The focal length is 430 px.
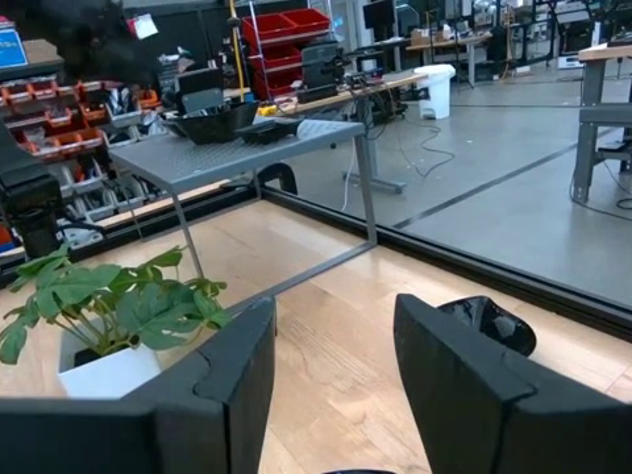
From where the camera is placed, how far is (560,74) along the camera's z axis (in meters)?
5.630

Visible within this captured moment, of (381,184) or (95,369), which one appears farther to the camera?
(381,184)

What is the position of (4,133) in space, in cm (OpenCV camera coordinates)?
(-44.9, -14.9, 58.1)

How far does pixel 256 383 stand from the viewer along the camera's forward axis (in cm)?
7.6

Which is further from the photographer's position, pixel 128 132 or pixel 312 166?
pixel 312 166

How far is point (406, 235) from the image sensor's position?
52.8cm

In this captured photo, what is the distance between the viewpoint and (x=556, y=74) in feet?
18.525

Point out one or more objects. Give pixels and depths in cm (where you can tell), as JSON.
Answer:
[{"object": "rounded plate", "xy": [486, 323]}, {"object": "white pot", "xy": [104, 375], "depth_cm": 31.4}]

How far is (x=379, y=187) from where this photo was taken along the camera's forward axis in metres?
3.320

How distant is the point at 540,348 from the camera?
1.119 feet

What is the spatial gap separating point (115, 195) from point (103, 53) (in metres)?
1.880

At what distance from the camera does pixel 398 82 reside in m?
2.851

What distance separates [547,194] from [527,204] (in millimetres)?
204

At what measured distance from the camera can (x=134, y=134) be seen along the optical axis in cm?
205.5

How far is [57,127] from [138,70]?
5.879ft

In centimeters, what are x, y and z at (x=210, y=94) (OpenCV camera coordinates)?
(-55.8, -74.8, 219.6)

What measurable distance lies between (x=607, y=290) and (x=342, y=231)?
1.642 meters

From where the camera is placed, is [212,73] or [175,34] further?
[175,34]
